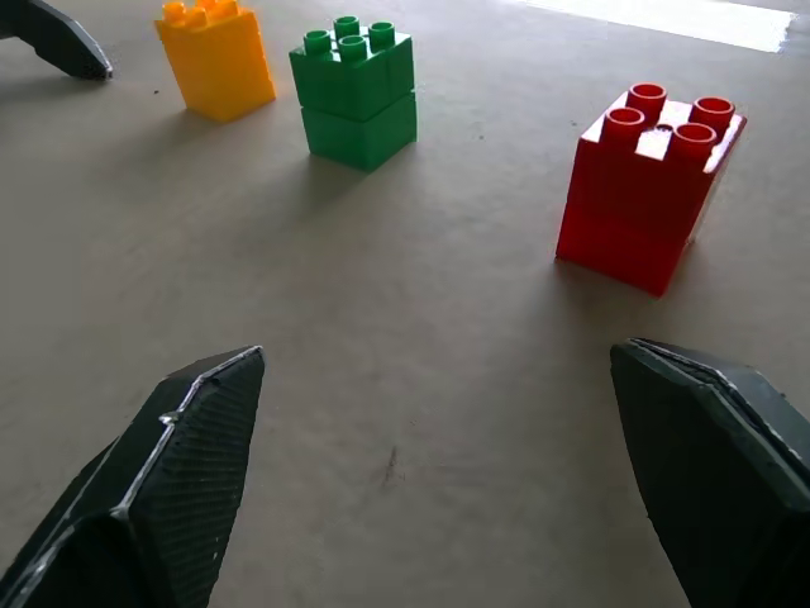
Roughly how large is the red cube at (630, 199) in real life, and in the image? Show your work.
True size ~ 5.3 cm
Edge pixels: (597, 272), (676, 102)
Size in the image = sqrt((676 - 597)**2 + (272 - 102)**2) = 187 px
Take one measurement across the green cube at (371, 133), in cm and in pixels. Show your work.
True size ~ 4.5 cm
Edge pixels: (309, 142), (416, 128)
Size in the image = sqrt((416 - 309)**2 + (142 - 128)**2) = 108 px
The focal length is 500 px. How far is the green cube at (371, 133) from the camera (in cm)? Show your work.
Distance from the camera = focal length * true size / size in the image = 500 * 4.5 / 108 = 20.8 cm
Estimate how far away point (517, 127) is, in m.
0.21
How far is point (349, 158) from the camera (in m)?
0.20
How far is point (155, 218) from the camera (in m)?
0.19
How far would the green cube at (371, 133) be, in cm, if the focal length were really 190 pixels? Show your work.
Distance from the camera = focal length * true size / size in the image = 190 * 4.5 / 108 = 7.9 cm
